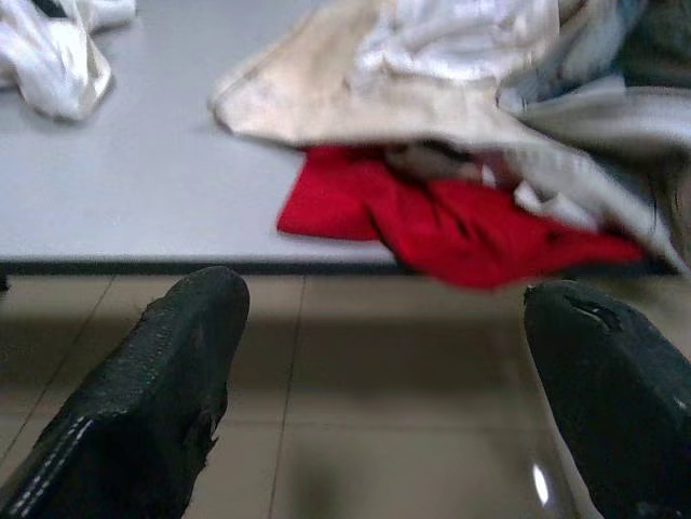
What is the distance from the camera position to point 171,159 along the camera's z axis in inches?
12.53

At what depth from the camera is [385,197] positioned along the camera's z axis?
0.242 metres

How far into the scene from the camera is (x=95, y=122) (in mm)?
364

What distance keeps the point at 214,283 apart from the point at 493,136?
0.631 ft

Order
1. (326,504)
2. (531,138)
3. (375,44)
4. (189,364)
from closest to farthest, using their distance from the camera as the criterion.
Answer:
1. (189,364)
2. (531,138)
3. (375,44)
4. (326,504)

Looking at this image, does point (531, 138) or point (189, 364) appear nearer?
point (189, 364)

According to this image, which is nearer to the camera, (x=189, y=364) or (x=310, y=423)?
(x=189, y=364)

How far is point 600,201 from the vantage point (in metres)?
0.219

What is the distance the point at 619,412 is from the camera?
2.64 inches

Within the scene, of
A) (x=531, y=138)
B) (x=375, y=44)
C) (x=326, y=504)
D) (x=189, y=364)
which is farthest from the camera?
(x=326, y=504)

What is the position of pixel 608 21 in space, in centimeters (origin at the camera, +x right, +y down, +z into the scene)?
(14.5, -13.2, 24.7)

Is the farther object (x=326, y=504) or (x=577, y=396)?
(x=326, y=504)

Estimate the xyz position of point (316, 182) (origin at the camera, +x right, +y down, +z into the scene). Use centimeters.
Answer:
(-1.9, -4.5, 26.5)

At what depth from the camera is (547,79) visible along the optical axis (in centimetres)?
25.7

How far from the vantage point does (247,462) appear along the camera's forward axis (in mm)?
863

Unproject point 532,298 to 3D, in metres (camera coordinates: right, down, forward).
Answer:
(0.038, 0.009, 0.092)

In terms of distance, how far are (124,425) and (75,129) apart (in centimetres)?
37.8

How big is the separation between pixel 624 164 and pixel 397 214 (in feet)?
0.380

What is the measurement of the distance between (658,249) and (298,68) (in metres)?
0.315

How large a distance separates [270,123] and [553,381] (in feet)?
0.954

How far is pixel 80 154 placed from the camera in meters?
0.327

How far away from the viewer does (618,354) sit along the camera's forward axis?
0.068 metres

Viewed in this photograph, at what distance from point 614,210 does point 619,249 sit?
2.0 centimetres
